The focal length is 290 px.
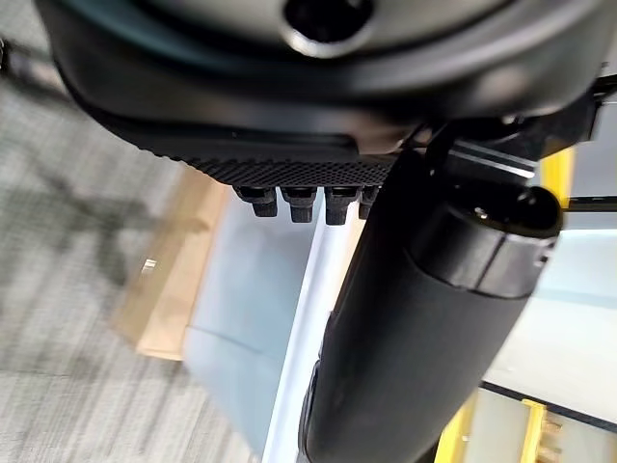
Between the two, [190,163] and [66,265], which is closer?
[190,163]

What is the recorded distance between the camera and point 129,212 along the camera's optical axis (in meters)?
0.580

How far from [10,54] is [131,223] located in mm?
312

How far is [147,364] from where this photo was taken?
2.060ft

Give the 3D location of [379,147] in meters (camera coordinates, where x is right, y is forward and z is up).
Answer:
(0.013, 0.063, 0.021)

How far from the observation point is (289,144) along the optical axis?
2.50 inches

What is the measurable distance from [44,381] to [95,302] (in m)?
0.150

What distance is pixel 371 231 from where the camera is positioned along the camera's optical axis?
7.2 centimetres

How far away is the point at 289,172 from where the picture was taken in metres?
0.089

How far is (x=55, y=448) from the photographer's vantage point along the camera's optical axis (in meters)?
0.518

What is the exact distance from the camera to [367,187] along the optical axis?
0.131 m

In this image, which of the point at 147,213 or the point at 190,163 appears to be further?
the point at 147,213

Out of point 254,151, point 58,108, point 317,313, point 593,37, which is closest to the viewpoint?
point 593,37

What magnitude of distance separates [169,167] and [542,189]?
688mm

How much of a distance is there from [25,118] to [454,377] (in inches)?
26.74

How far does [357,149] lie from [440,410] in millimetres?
75

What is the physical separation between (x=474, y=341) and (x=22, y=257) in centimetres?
66.3

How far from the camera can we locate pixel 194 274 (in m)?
0.497

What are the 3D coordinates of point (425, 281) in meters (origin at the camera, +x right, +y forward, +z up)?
(0.022, 0.062, -0.008)

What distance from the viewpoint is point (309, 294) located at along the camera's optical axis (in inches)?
11.35

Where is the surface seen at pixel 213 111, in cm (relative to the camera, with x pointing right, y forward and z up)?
(-2.0, 5.5, 2.5)

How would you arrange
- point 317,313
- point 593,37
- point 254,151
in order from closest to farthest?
point 593,37, point 254,151, point 317,313

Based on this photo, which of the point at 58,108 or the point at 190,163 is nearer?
the point at 190,163
